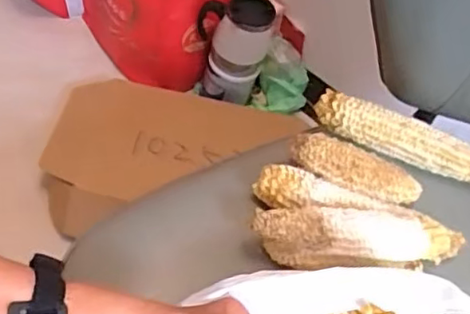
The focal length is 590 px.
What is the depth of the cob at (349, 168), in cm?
50.1
